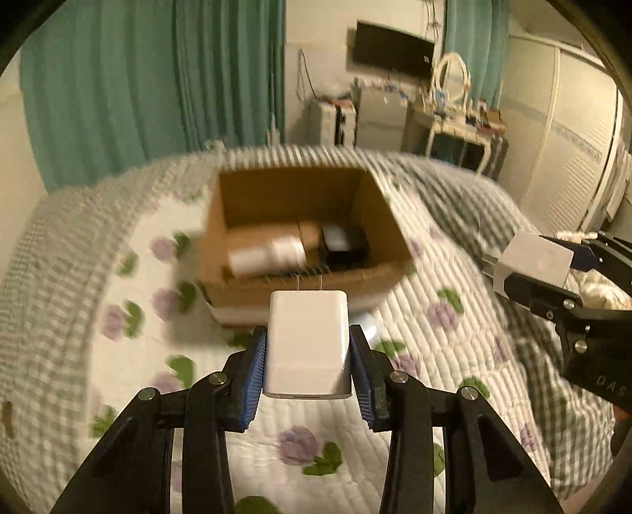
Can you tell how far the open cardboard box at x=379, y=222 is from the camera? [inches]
About 12 inches from the camera.

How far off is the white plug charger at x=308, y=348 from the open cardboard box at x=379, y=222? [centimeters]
It comes to 25 centimeters.

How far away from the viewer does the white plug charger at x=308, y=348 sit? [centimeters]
I'd estimate 10 centimeters.

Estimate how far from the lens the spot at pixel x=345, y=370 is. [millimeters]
The camera is 97 millimeters from the spot at pixel x=345, y=370.

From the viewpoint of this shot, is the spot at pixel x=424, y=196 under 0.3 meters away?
no

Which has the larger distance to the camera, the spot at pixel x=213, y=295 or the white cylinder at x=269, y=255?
The white cylinder at x=269, y=255 is the more distant one.

